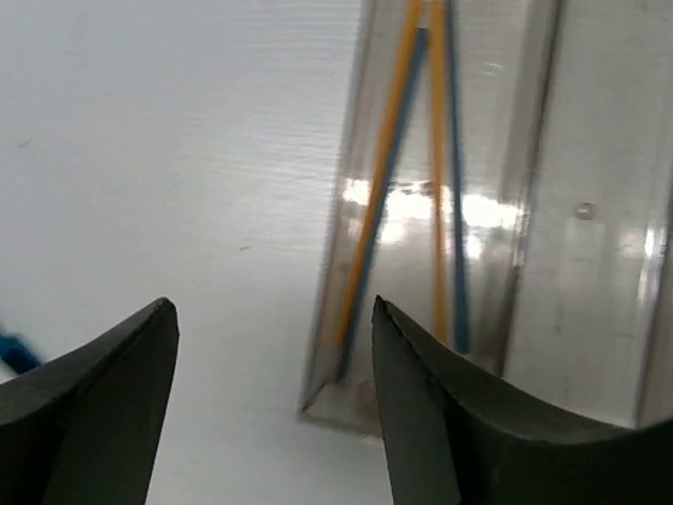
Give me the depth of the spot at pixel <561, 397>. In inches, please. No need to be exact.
It's 11 inches away.
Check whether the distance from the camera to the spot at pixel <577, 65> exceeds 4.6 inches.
yes
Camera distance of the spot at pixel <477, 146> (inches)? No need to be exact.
Its depth is about 12 inches.
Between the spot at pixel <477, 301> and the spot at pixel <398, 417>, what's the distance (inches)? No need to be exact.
That's roughly 8 inches.
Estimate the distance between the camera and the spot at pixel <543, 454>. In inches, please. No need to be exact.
I'd say 2 inches.
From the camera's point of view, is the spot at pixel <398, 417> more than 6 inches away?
no
